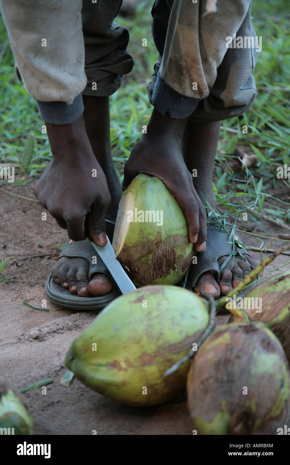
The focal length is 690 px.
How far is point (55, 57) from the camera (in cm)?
103.5
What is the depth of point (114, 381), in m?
0.896
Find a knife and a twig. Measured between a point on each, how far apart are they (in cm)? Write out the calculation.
Knife: at (113, 266), depth ~ 120.0 cm
Twig: at (202, 337), depth ~ 91.7 cm
Gap across the image ~ 15.4 cm
Depth gap = 120.0 - 91.7 = 28.3 cm
Distance = sqrt(gap across the image**2 + depth gap**2) = sqrt(15.4**2 + 28.3**2) = 32.2 cm
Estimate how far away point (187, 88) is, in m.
1.149
